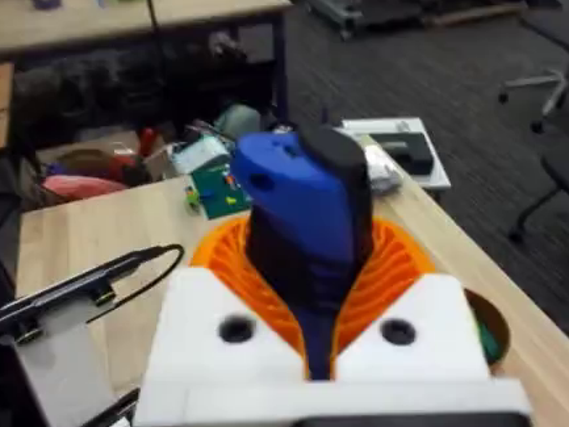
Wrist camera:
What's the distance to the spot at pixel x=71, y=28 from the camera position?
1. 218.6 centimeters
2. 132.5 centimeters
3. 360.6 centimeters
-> 1.
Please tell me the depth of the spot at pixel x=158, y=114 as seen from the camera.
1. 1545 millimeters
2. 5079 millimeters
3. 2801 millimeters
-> 3.
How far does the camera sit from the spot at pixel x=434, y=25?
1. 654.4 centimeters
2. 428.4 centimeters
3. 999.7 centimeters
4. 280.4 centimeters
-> 2.
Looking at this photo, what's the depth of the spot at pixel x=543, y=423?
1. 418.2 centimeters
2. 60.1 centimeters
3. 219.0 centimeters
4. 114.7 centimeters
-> 2.
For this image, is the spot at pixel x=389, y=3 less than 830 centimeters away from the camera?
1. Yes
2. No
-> 1.
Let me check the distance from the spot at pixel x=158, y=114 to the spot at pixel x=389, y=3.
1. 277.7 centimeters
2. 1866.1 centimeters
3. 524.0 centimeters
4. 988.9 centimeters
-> 1.
